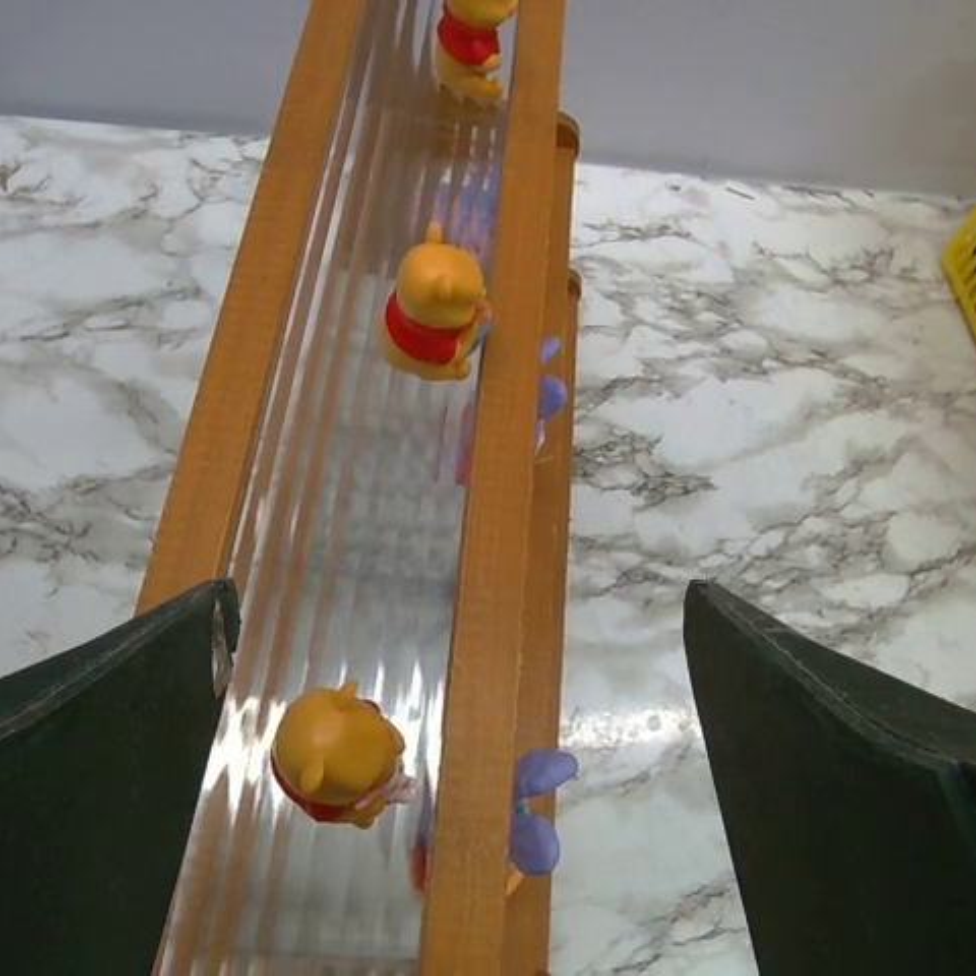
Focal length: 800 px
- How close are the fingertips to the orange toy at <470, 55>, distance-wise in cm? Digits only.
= 24.0
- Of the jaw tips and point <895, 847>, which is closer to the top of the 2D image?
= the jaw tips
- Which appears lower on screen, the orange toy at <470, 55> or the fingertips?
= the fingertips
